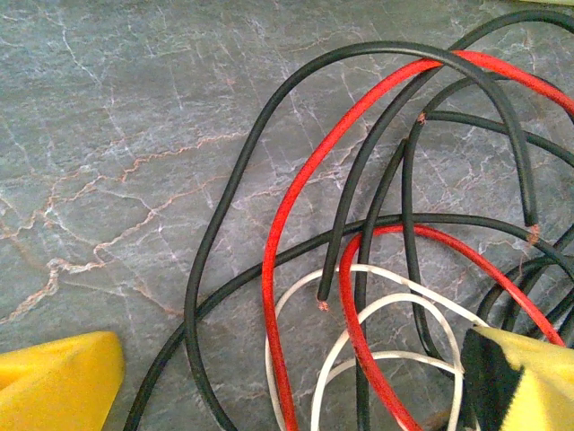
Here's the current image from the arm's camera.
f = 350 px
Between the surface at 542,197 and the surface at 128,198, the lens is nearest to the surface at 128,198.
Seen from the camera, the surface at 166,257 lies at a depth of 10.2 centimeters.
The distance of the surface at 91,57 from the surface at 79,189 is about 4.2 centimeters.
The camera sees the surface at 91,57 at a depth of 10.9 centimeters.
The surface at 309,324 and the surface at 542,197 are 10.3 centimeters apart.
The camera sees the surface at 309,324 at a depth of 10.7 centimeters.
